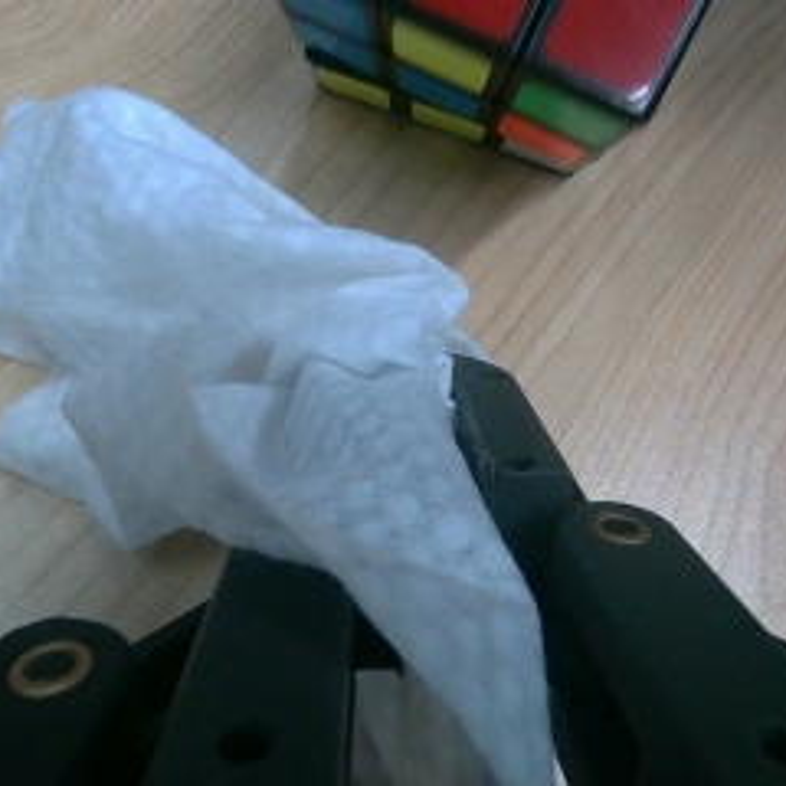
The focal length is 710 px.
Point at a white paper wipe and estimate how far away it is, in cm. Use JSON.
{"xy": [240, 335], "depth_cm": 8.2}
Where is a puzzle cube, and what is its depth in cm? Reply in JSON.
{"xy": [473, 73], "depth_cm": 10.5}
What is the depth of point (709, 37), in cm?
16.2
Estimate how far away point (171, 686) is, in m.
0.067
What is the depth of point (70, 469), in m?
0.092
